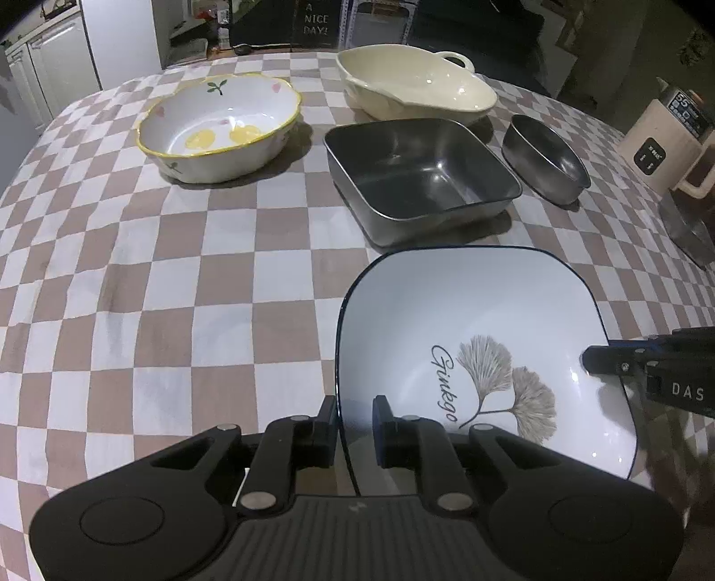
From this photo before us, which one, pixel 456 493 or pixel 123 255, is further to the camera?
pixel 123 255

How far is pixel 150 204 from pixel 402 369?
233mm

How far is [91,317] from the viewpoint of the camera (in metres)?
0.178

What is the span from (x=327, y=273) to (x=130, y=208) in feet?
0.590

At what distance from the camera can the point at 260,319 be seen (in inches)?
7.72

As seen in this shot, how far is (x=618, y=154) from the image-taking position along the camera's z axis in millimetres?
412

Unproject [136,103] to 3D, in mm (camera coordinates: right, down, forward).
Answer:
(-285, -287, 288)

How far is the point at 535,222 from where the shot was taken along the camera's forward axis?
0.270 meters

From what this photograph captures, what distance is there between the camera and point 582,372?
0.191 metres

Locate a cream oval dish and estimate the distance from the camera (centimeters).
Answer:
(416,87), 34.8 centimeters

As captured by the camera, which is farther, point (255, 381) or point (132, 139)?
point (132, 139)

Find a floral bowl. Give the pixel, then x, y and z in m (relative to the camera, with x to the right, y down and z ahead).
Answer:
(219,130), at (-0.129, -0.185, 0.257)

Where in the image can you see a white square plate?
[469, 313]

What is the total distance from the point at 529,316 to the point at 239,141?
0.908ft

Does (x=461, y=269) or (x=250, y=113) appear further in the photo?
(x=250, y=113)

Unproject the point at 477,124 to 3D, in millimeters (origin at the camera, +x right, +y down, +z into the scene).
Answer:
(147, -243, 332)

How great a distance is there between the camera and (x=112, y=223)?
0.210m

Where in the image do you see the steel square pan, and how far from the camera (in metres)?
(420, 174), 0.271 metres

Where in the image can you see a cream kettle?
(662,143)

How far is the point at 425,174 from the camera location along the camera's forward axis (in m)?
0.272

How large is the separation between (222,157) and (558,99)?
274.6 cm

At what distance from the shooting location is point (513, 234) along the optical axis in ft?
0.844
